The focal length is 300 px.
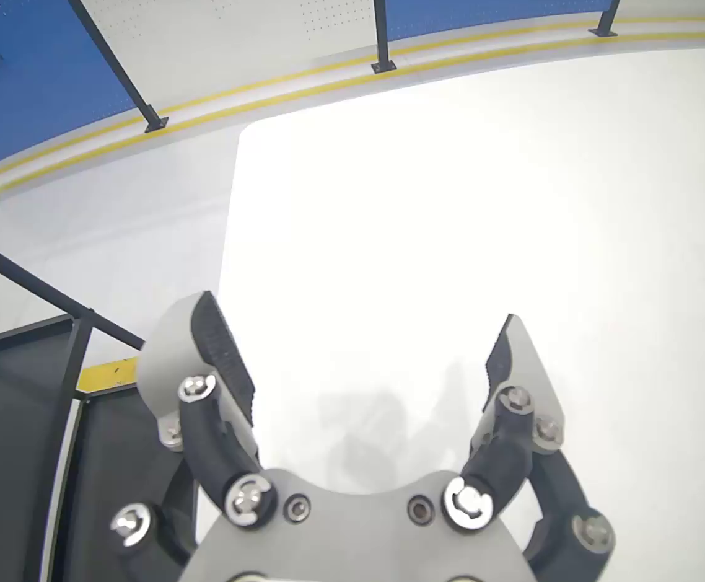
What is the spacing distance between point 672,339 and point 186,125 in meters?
1.86

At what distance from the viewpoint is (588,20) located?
5.637 feet

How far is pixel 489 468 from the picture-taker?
66 mm

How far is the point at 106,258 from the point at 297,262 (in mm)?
1224

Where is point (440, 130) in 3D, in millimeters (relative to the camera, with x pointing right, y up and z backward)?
(91, 167, -309)

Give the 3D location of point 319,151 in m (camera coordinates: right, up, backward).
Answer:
(-0.035, 0.147, -0.315)

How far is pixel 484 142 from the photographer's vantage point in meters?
0.29

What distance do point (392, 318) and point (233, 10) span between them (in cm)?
163.1

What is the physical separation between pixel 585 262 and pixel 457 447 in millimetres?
164

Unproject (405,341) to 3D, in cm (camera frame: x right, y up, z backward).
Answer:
(3.5, -3.3, -19.1)

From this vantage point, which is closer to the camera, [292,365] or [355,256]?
[292,365]

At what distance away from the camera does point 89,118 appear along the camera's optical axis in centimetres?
131.9

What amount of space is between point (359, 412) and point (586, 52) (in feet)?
8.29

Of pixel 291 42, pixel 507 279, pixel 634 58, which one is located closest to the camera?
pixel 507 279

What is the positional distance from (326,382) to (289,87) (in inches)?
66.90

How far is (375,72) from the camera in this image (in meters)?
1.50

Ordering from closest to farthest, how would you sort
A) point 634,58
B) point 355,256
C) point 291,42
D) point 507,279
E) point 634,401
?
point 634,401 → point 507,279 → point 355,256 → point 634,58 → point 291,42

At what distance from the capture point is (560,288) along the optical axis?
19.9 centimetres

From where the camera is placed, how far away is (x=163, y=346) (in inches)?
3.45

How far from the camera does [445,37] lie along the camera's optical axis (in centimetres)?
161.0

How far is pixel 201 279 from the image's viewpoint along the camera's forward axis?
99.3 centimetres

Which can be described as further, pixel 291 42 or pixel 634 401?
pixel 291 42

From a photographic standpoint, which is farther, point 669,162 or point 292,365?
point 669,162
